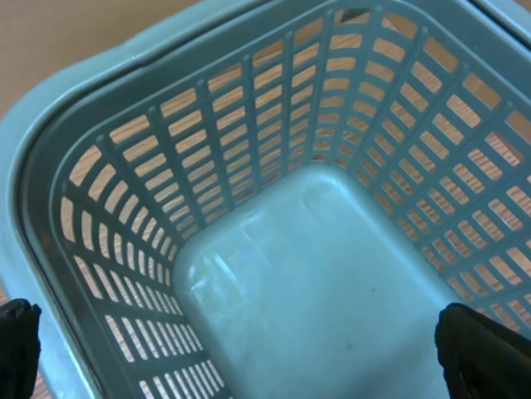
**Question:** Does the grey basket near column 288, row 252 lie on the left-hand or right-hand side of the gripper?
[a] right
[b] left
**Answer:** [a]

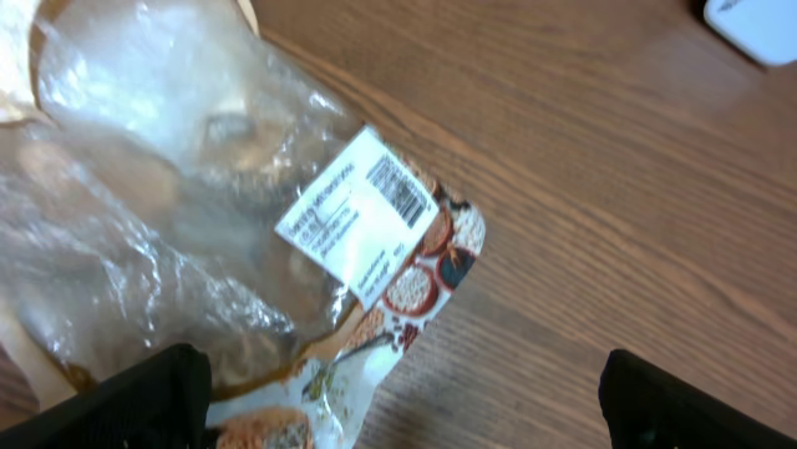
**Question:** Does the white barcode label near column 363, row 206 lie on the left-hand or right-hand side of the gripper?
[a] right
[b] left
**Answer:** [b]

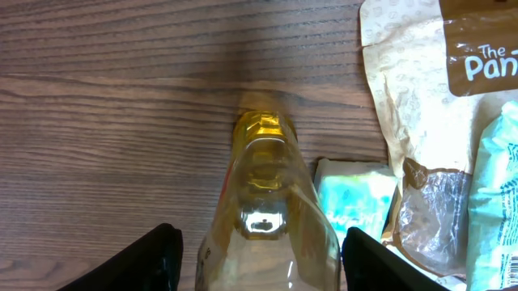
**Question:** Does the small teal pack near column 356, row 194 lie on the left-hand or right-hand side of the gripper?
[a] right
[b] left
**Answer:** [a]

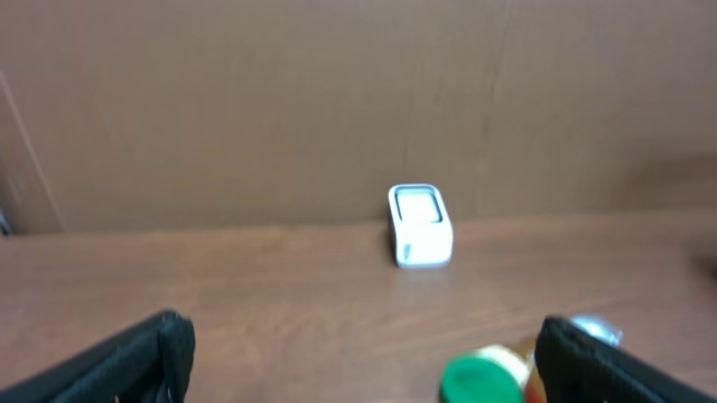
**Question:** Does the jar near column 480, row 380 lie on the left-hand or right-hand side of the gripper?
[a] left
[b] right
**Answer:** [b]

